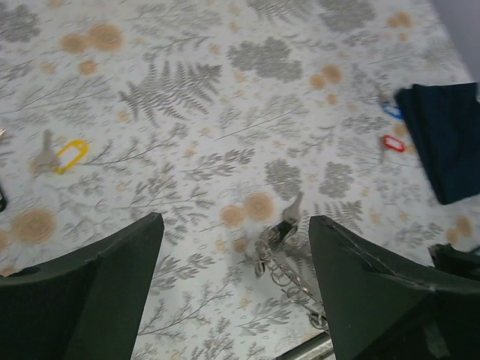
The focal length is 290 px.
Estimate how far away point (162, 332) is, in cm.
31.7
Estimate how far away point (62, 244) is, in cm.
31.1
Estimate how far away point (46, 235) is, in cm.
30.9
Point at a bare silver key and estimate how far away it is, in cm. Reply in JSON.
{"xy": [46, 161], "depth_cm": 32.9}
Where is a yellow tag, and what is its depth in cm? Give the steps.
Position in the image: (76, 150)
Edges: (63, 148), (75, 163)
Size in the image = sqrt((75 - 63)**2 + (163 - 148)**2) = 19 px
Real size ~ 2.2 cm
Depth = focal length * real size / size in the image = 290 * 2.2 / 19 = 33.6 cm
